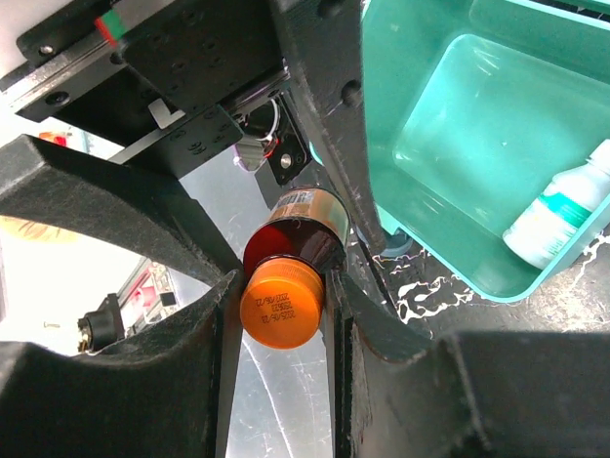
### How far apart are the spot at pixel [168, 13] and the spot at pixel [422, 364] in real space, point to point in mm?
91 millimeters

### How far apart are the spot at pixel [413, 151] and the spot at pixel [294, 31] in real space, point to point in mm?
335 millimeters

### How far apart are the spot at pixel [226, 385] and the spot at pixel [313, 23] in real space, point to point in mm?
101 millimeters

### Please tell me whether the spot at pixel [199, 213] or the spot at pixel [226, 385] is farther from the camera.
the spot at pixel [199, 213]

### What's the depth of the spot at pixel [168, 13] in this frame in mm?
88 millimeters

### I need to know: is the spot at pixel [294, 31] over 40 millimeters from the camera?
yes

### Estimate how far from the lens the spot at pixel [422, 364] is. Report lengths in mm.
41 millimeters

